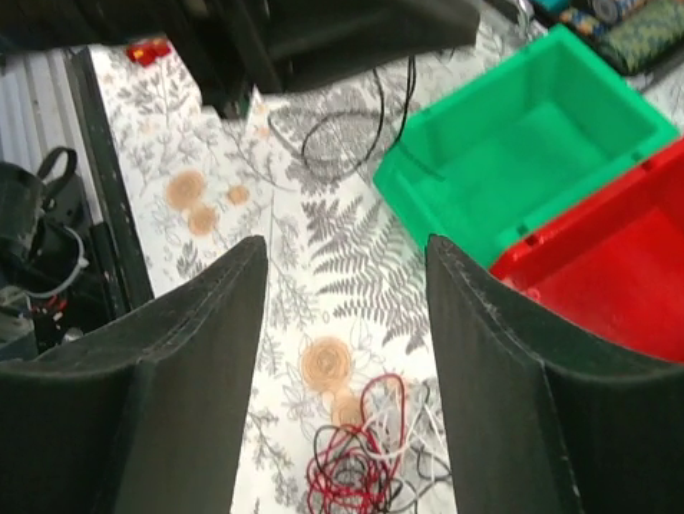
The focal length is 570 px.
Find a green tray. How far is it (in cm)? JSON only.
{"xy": [548, 127], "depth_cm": 46.8}
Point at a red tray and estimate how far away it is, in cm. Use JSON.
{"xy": [673, 264], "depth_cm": 39.5}
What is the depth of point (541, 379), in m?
0.060
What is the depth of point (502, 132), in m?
0.474
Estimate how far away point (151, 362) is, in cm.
6.7
